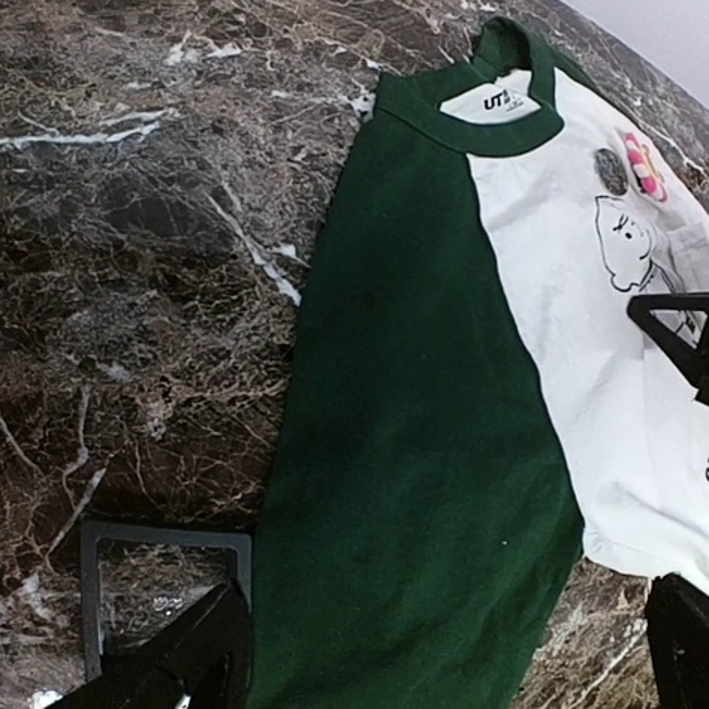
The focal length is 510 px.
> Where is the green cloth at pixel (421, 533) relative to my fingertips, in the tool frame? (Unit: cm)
Left by 0.6 cm, down by 9.8 cm, forward by 12.5 cm
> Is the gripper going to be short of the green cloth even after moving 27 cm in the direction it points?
Nope
